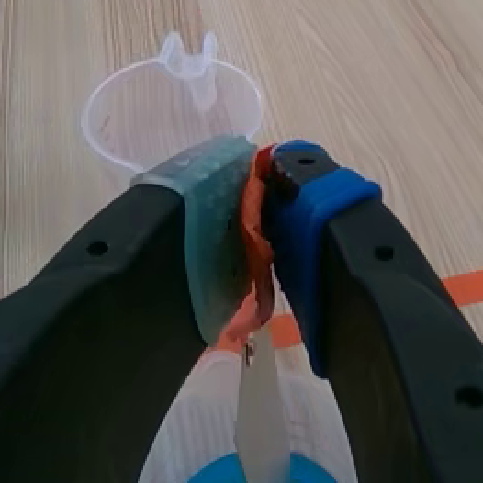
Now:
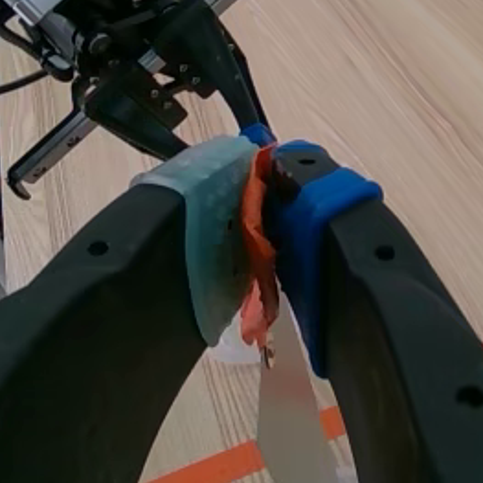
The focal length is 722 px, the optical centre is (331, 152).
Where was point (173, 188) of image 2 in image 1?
on the gripper
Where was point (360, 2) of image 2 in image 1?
out of view
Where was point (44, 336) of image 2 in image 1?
on the gripper
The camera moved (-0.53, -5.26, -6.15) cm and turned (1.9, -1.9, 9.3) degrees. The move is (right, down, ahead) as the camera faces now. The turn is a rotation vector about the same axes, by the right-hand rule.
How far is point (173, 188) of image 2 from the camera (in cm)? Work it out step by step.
Match in image 1: it moves with the camera, so can't triangulate
Estimated depth ≈ 10.2 cm
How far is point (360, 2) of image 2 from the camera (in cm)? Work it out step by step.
Match in image 1: out of view, so can't triangulate
Estimated depth ≈ 79.4 cm
